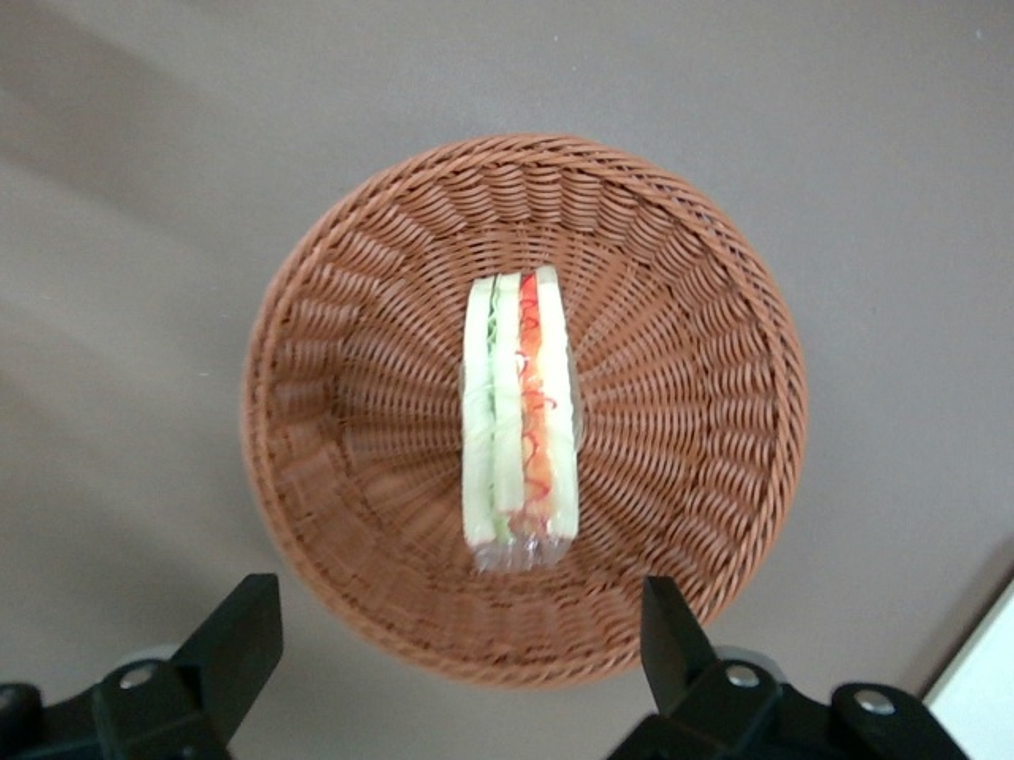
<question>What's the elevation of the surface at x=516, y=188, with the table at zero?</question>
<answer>Its height is 3.7 cm.</answer>
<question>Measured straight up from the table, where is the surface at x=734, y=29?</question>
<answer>It's 0.0 cm up.</answer>
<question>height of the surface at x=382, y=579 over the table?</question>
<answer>It's 3.2 cm up.</answer>
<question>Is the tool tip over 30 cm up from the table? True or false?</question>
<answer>False.</answer>
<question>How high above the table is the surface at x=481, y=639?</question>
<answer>Its height is 3.9 cm.</answer>
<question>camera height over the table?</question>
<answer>It's 36.5 cm up.</answer>
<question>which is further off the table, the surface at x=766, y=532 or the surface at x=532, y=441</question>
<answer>It's the surface at x=532, y=441.</answer>
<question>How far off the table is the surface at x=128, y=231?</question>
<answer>Its height is 0.0 cm.</answer>
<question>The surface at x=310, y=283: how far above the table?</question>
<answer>Its height is 4.9 cm.</answer>
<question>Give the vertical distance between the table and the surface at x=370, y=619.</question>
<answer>Its height is 5.1 cm.</answer>
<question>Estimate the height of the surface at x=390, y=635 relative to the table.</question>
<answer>It's 5.2 cm up.</answer>
